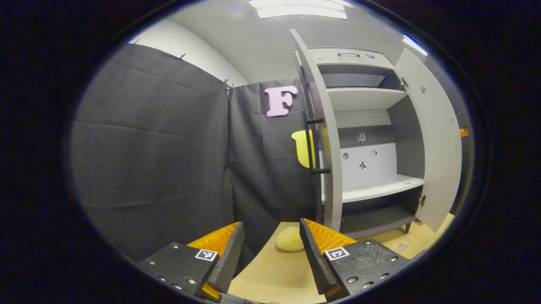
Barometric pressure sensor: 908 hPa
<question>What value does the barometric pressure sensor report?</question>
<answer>908 hPa</answer>
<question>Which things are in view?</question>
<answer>Cabinet, dark curtains, pink letter F, yellow shape, ceiling lights, gripper fingers</answer>
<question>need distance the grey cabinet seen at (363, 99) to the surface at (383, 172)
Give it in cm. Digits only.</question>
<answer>47.8</answer>
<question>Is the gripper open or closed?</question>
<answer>It is open.</answer>
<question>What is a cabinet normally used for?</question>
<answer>A cabinet is normally used for storing items on its shelves or behind its doors.</answer>
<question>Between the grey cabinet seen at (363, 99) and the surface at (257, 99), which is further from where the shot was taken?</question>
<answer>surface at (257, 99)</answer>
